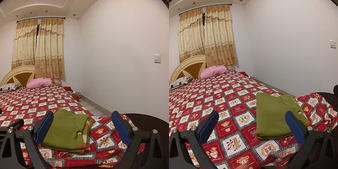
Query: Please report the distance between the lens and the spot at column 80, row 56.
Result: 2.27 m
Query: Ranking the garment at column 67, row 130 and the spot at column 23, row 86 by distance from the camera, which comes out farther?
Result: the spot at column 23, row 86
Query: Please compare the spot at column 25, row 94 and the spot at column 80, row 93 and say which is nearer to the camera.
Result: the spot at column 25, row 94
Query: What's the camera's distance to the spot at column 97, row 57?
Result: 1.55 m
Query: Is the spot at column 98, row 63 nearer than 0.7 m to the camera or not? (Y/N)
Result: N
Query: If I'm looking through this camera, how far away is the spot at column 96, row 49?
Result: 1.53 m
